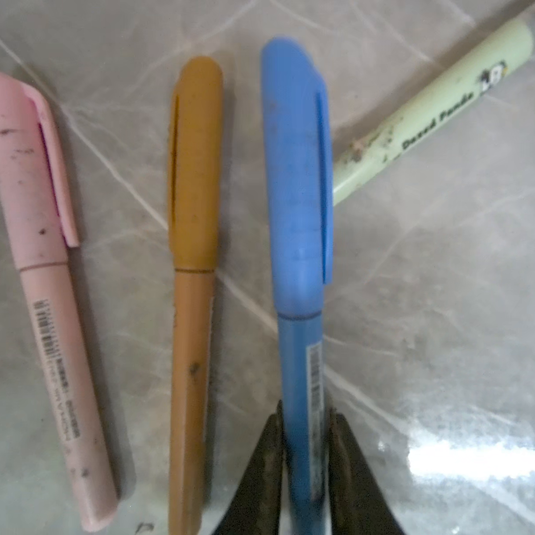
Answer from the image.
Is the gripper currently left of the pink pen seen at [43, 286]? no
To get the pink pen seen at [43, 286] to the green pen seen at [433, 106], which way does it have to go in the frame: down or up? up
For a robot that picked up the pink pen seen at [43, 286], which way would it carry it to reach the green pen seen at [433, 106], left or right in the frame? right
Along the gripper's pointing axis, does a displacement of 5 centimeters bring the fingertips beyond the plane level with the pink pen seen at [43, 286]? yes
